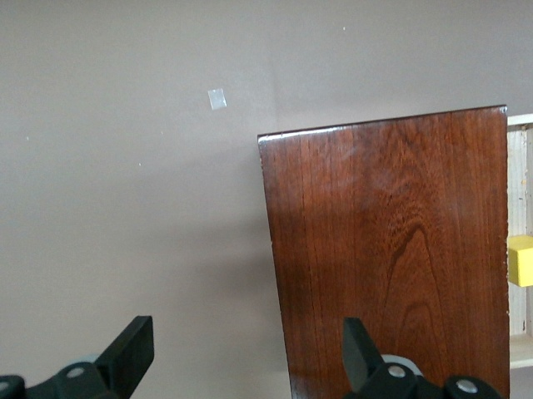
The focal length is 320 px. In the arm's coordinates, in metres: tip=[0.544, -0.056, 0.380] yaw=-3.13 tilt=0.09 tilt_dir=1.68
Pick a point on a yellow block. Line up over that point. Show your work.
Yellow block: pixel (519, 244)
Where the gripper would land: (260, 199)
Error right in the picture ≈ 0.331 m
Error up in the picture ≈ -0.041 m
Picture right, in the arm's axes = (cos(yaw), sin(yaw)) = (cos(-3.13), sin(-3.13)) = (-1.000, -0.012)
Picture up, in the arm's axes = (-sin(yaw), cos(yaw)) = (0.012, -1.000)
Move = error right · picture right + error up · picture up = 0.331 · (-1.000, -0.012) + (-0.041) · (0.012, -1.000) = (-0.331, 0.037) m
New position = tip + move = (0.544, -0.056) + (-0.331, 0.037) = (0.213, -0.019) m
Length of the move = √((-0.331)² + 0.037²) = 0.333 m
Lined up before moving (within 0.02 m)? 0.333 ≥ 0.02, so no
